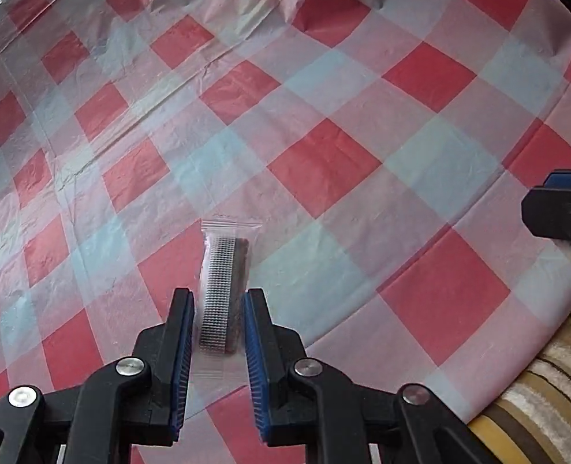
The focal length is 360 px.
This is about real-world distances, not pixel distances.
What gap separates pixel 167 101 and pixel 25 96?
217mm

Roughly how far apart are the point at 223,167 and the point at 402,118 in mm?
133

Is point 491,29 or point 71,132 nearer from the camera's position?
point 491,29

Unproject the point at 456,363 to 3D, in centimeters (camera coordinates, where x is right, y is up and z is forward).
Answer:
(9.0, -6.7, 15.8)

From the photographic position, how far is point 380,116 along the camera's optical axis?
23.2 cm

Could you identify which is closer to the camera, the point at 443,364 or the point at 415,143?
the point at 443,364

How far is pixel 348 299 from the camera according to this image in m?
0.190

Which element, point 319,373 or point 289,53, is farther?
point 289,53

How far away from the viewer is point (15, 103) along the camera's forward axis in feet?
1.083

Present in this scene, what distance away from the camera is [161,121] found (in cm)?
29.4

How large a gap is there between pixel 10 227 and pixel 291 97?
323mm

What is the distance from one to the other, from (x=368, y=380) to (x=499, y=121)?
18.4cm

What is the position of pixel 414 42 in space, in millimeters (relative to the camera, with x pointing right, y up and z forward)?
(112, 149, 248)

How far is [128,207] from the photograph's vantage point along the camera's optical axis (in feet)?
0.857

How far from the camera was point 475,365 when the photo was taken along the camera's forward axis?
0.154 meters

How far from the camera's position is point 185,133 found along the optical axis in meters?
0.278

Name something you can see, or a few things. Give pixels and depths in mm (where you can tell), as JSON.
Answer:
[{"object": "narrow clear-wrapped dark snack bar", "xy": [222, 288]}, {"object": "red-and-white checked tablecloth", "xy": [280, 68], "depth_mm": 278}]

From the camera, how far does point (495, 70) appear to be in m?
0.218
